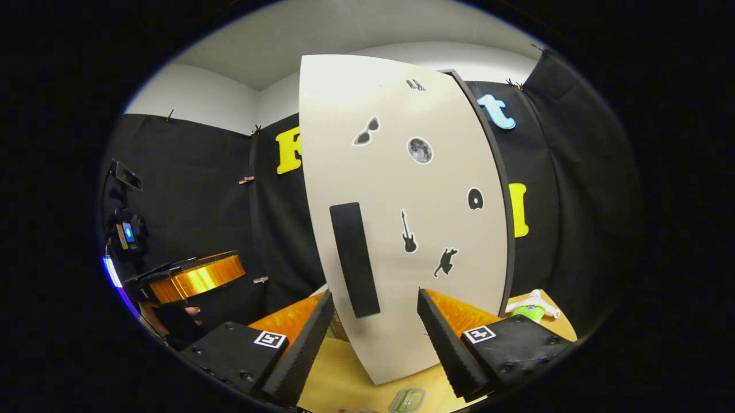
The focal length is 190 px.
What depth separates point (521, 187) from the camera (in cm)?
65.2

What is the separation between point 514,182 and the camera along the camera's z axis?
66.2cm

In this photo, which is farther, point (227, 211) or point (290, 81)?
point (290, 81)

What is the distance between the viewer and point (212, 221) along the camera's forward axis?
607 mm

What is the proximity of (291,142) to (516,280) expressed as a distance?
1.391 meters

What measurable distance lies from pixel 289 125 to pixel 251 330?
102.1 cm

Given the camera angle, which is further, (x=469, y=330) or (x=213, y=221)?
(x=213, y=221)

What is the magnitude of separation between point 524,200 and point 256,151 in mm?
1441

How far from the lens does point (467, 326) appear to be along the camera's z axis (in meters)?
0.072

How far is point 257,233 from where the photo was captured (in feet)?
2.688

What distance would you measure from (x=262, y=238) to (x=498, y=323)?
967mm

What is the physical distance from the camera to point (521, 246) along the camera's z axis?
65.5 cm

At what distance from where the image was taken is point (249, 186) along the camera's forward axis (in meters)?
0.859

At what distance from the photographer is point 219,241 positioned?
623 millimetres

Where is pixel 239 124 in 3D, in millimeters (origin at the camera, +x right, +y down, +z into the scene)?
(-861, -659, 877)

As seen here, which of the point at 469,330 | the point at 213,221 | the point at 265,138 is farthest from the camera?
the point at 265,138

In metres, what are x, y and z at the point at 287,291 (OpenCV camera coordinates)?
(-0.409, 0.458, 0.783)
